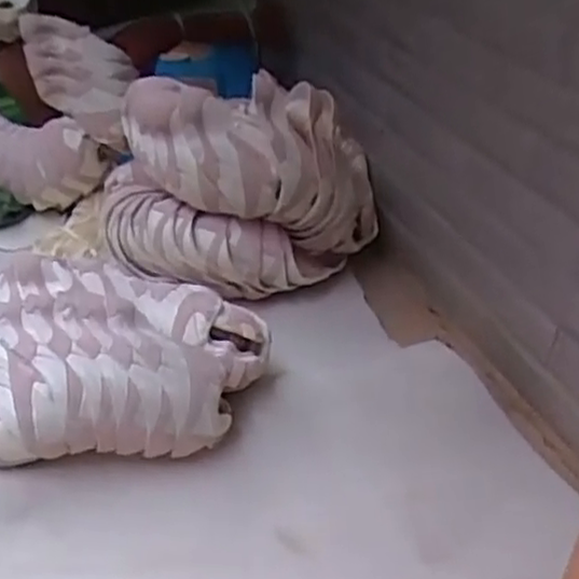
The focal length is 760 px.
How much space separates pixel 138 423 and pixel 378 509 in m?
0.295

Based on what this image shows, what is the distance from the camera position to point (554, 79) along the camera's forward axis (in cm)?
99.4

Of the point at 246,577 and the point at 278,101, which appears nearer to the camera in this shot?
the point at 246,577

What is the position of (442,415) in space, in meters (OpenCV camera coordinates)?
(0.201, 0.166, 1.016)

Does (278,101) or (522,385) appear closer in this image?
(522,385)

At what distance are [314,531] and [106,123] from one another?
2.656 ft

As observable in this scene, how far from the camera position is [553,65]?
0.977 m

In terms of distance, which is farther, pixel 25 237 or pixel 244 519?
pixel 25 237

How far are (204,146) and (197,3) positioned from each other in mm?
583

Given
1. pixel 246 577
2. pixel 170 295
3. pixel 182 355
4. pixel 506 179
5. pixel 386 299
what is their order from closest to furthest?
pixel 246 577
pixel 182 355
pixel 170 295
pixel 506 179
pixel 386 299

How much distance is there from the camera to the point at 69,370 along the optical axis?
33.10 inches

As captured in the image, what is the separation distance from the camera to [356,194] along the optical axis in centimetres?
126.4

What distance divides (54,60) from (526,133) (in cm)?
79.2

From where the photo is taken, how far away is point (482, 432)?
38.94 inches

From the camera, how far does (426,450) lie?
0.966m

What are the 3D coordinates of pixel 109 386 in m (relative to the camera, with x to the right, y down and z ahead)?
(-0.199, 0.107, 0.832)

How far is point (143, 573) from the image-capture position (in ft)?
2.606

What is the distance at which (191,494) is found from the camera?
2.894ft

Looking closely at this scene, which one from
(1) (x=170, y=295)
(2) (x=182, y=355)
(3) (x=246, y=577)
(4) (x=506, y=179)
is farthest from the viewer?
(4) (x=506, y=179)

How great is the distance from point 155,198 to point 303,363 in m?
0.389

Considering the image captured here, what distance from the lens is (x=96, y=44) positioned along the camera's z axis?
1.302 meters

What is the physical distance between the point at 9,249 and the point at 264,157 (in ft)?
1.797

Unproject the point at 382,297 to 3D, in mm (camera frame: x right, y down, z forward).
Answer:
(152, 13, 1267)
